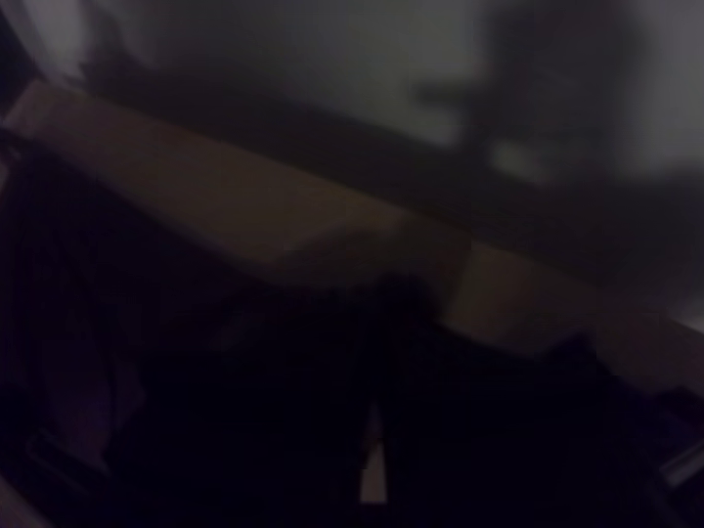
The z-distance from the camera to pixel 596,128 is 20.0 centimeters.
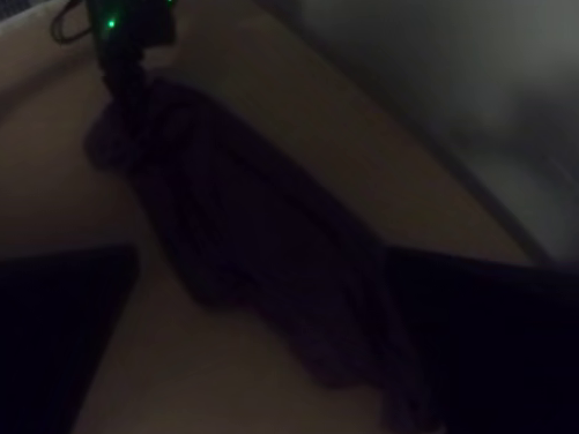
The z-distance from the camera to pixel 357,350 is 39.2 centimeters.
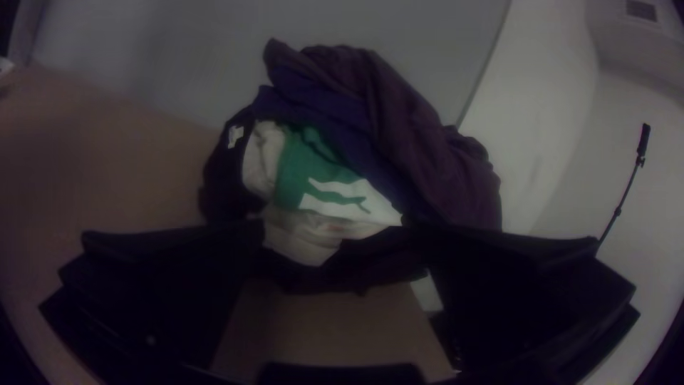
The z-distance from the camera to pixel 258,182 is 22.1 centimeters.
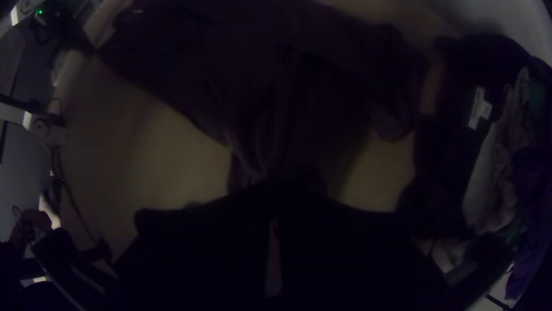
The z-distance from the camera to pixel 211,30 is 20.4 centimeters.
